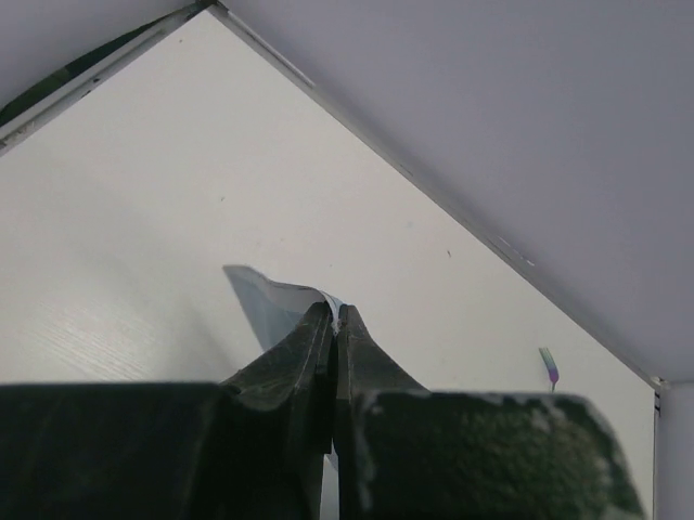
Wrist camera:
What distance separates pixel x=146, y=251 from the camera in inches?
18.6
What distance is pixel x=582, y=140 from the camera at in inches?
22.9
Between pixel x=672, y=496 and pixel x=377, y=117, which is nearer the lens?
pixel x=377, y=117
